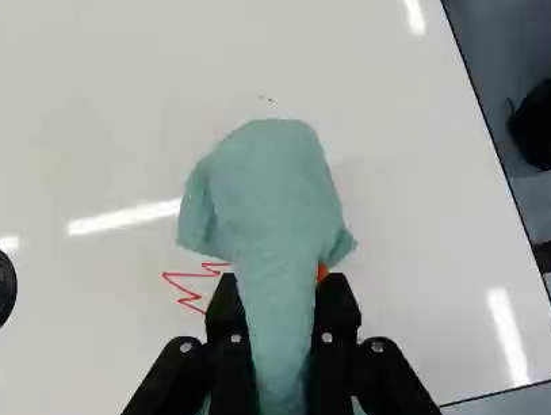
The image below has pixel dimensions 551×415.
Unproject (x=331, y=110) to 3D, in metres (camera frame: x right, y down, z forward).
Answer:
(0.051, -0.089, 0.298)

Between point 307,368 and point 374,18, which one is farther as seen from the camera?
point 374,18

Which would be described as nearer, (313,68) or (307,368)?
(307,368)

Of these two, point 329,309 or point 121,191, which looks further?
point 121,191

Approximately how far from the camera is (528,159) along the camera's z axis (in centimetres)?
100.2

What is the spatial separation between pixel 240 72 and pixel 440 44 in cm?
19.0

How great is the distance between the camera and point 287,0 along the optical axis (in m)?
0.316

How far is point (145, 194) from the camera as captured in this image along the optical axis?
0.966 feet

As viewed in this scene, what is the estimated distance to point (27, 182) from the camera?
306 millimetres

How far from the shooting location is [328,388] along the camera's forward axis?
0.107m

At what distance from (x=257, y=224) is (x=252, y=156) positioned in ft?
0.139

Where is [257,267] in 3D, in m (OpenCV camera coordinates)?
(-0.008, 0.029, 0.156)

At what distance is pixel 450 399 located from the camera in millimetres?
256

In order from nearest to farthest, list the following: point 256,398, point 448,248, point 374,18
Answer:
1. point 256,398
2. point 448,248
3. point 374,18

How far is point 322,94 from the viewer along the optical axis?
0.987 ft

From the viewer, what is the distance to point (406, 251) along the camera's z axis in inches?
10.79

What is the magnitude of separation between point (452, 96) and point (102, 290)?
0.358m

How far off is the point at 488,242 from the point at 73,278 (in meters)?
0.361

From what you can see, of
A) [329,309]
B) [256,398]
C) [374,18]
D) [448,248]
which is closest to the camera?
[256,398]

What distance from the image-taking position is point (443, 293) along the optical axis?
0.876ft

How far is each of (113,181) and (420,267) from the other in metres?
0.283

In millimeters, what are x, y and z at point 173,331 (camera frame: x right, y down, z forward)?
(-85, 104, 272)

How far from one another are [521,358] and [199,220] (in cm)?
27.6
